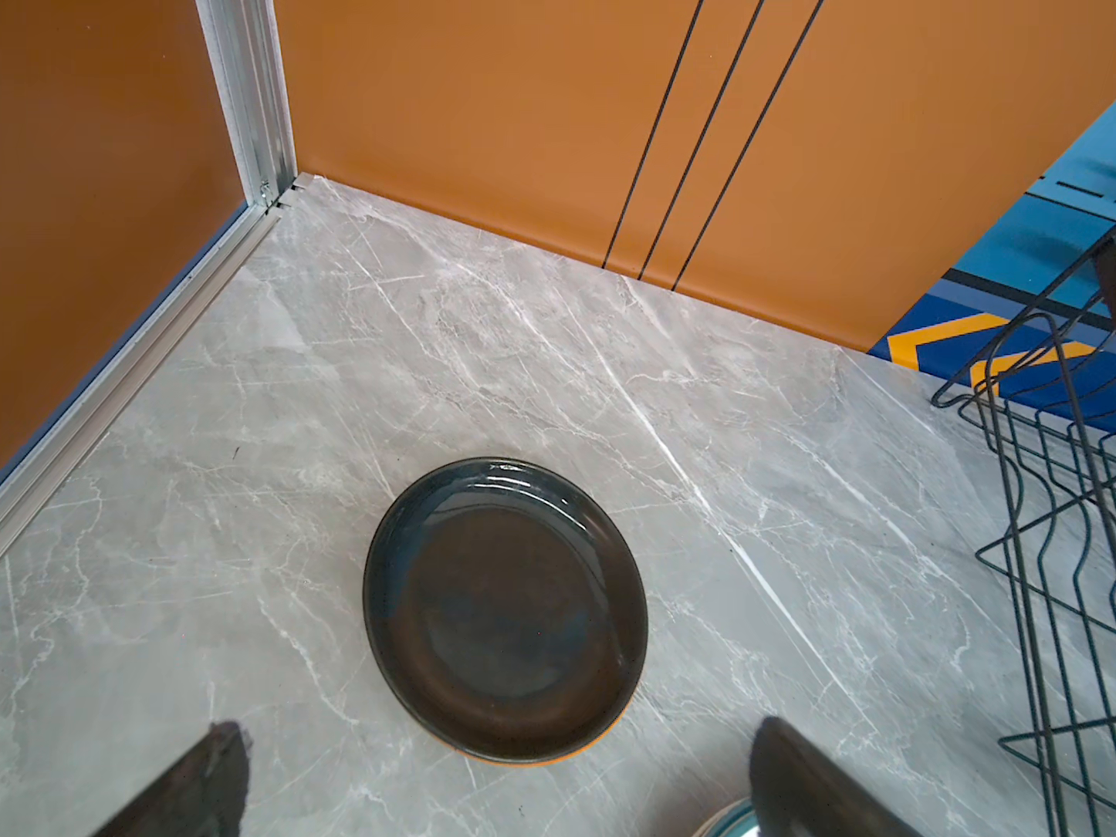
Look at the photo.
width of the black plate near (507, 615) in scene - 148 mm
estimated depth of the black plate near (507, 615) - 275 mm
